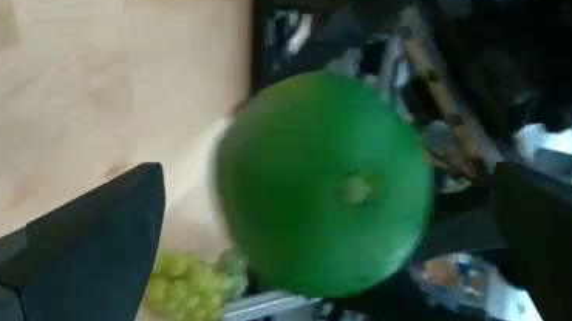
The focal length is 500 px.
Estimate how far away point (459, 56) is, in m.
0.186
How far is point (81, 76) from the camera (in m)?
0.313
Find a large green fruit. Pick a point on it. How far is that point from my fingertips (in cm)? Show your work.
Where the fingertips would meet: at (324, 186), depth ≈ 11.0 cm
Large green fruit: at (323, 172), depth ≈ 12.3 cm
Ahead = object depth − fingertip depth = 12.3 − 11.0 = 1.3 cm
Right of the fingertips ≈ 0.1 cm
Down from the fingertips ≈ -0.1 cm
Total distance = √(ahead² + right² + down²) = √(1.3² + 0.1² + (-0.1)²) = 1.3 cm
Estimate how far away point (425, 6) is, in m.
0.187
